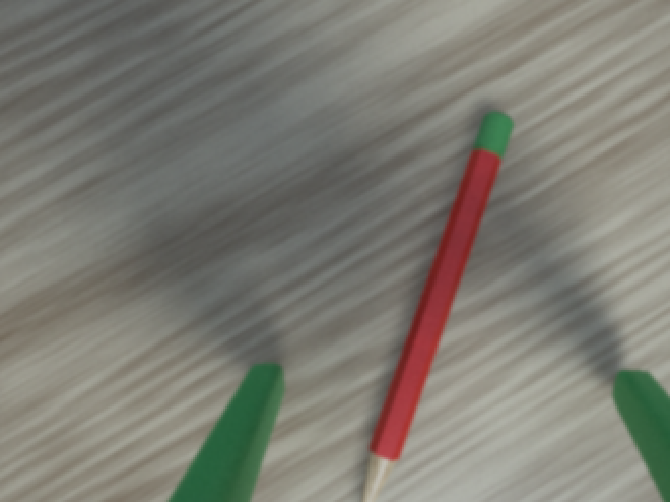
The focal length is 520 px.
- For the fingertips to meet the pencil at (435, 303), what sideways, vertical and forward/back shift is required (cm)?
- In the end effector's own frame, reaching the pencil at (435, 303) takes a move of 0.3 centimetres to the left, 1.6 centimetres up and 0.7 centimetres forward.
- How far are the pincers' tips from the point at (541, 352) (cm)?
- From the fingertips, the distance to the point at (541, 352) comes to 2.4 centimetres.
